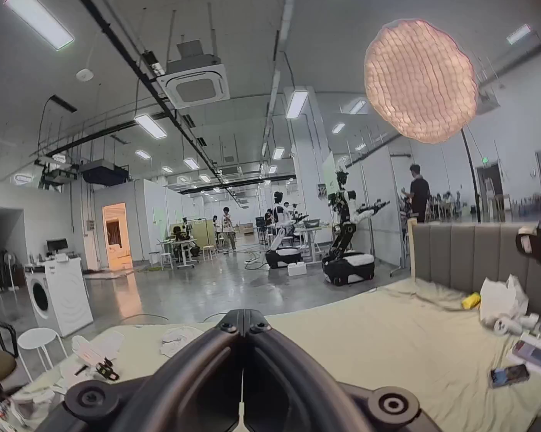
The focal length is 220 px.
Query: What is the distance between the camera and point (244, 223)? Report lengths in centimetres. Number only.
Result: 776.7
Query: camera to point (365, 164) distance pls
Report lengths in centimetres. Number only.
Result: 347.1
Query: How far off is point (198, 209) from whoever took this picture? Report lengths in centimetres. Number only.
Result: 759.4
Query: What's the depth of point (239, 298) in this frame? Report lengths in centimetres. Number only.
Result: 286.6
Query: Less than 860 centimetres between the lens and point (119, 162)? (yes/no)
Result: yes
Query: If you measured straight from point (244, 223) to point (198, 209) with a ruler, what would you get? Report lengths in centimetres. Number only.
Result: 176.2
